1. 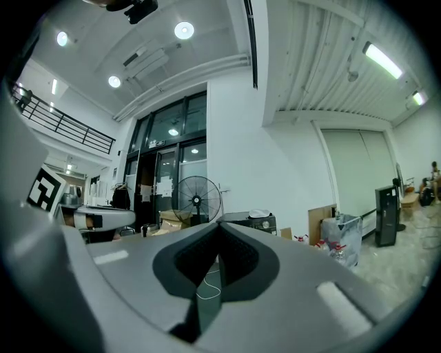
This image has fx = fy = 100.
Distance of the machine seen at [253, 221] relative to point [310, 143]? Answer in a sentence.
I'd say 1.84m.
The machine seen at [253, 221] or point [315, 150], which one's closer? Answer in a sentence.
The machine seen at [253, 221] sits closer.
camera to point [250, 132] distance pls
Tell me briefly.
1.91m or so.
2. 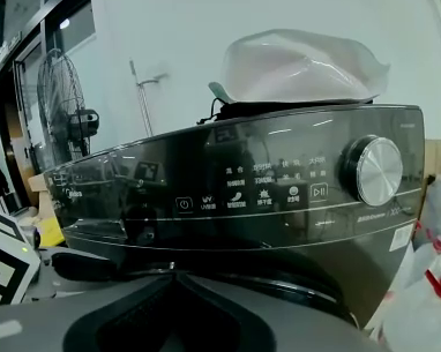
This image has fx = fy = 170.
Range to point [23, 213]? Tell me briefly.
0.86m.
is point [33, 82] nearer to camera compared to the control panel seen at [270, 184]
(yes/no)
no
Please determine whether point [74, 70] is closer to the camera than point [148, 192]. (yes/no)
no
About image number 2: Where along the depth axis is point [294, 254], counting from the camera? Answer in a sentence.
Its depth is about 0.18m.
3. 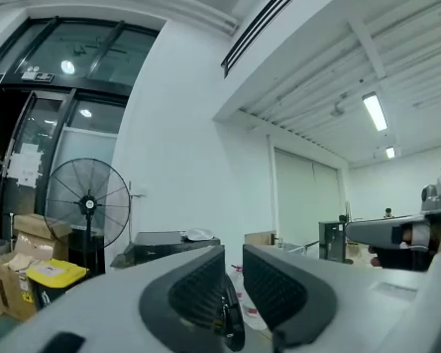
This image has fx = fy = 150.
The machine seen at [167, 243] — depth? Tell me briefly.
Roughly 0.90m.
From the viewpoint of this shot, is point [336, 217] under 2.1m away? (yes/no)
no
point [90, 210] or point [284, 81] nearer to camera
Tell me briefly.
Looks like point [90, 210].
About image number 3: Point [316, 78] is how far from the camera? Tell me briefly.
Maybe 1.47m.
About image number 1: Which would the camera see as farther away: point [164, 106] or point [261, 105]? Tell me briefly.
Farther: point [164, 106]
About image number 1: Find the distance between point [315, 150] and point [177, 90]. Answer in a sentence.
My estimate is 4.29m.
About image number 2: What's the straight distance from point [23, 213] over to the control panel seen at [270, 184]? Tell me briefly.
Roughly 1.83m in a straight line.
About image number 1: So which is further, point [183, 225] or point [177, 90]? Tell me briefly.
Point [177, 90].
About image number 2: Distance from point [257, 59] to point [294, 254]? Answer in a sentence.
I'd say 0.21m.
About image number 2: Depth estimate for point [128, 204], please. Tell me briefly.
About 0.19m.
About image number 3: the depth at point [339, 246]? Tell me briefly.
2.08m, roughly.
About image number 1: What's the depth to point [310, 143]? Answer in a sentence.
Its depth is about 1.57m.
